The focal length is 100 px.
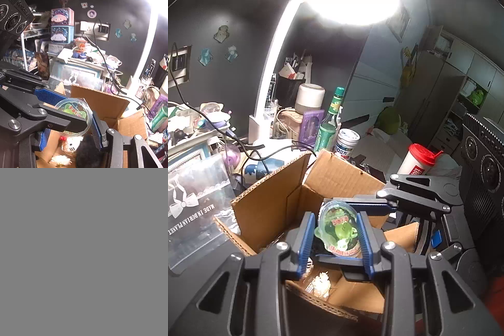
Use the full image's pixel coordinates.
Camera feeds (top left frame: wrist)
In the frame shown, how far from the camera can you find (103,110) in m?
0.221

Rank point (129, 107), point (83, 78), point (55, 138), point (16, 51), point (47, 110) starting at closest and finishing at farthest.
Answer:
point (47, 110)
point (55, 138)
point (129, 107)
point (83, 78)
point (16, 51)

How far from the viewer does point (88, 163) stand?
0.552ft

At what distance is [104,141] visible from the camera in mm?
67

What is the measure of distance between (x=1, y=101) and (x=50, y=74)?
37.6 cm

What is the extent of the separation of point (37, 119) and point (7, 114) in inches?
0.91

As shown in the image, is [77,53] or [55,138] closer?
[55,138]

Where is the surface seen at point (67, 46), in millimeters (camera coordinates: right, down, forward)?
(-73, -178, 431)

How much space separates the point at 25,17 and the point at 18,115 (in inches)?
4.42

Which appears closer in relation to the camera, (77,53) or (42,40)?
(77,53)

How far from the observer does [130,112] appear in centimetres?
30.6

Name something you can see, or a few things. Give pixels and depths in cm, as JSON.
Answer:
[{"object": "white flower", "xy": [61, 159], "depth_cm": 17.7}, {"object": "white plush toy", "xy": [72, 144], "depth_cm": 20.3}, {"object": "box", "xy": [103, 100], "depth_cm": 20.3}]

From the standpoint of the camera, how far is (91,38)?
50.8 centimetres

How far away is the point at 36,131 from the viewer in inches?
2.59

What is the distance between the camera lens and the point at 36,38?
508 mm

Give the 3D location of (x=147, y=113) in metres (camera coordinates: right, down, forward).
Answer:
(0.326, 0.137, 0.388)

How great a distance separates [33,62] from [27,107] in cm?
48.9

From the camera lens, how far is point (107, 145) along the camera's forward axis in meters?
0.065
